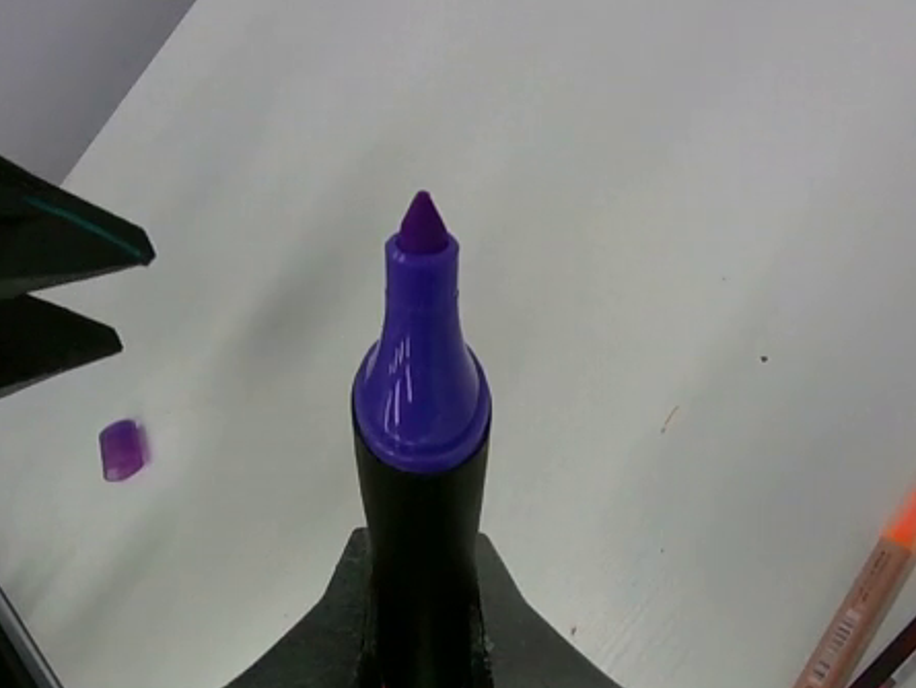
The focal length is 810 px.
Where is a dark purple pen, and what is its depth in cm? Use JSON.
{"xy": [423, 408], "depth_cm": 8.7}
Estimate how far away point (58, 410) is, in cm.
53.5
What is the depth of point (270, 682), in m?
0.082
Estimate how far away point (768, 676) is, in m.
0.293
